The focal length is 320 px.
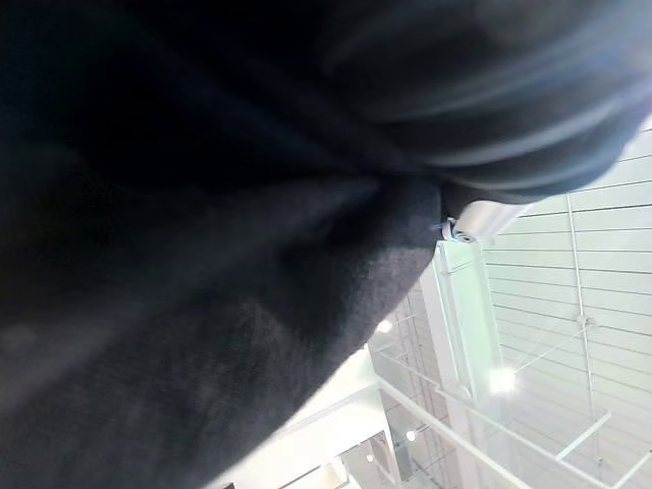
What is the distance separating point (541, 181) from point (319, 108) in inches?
2.20

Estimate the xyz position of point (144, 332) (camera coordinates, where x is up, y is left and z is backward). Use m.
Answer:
(-0.013, 0.035, -0.060)

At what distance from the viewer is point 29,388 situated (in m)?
0.049

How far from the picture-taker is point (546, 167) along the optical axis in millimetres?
74

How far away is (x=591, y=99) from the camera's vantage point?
0.060 meters

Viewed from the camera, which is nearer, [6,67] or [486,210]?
[6,67]

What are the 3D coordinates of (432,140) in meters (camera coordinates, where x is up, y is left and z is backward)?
(0.028, -0.022, -0.072)

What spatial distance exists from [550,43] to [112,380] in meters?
0.093

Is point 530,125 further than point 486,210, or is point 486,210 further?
point 486,210

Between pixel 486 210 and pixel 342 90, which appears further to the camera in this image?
pixel 486 210

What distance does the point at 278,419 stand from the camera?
0.224 ft

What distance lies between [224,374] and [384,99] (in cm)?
6.4

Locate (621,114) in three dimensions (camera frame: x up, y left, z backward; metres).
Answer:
(0.030, -0.058, -0.064)

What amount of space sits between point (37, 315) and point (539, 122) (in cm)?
9.8

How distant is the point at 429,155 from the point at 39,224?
0.080 meters

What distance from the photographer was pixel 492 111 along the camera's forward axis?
0.063 m

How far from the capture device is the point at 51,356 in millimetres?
52

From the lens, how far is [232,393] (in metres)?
0.064

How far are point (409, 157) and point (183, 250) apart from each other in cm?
5.6

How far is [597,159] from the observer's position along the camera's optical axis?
0.071 m

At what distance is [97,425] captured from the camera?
0.052 m
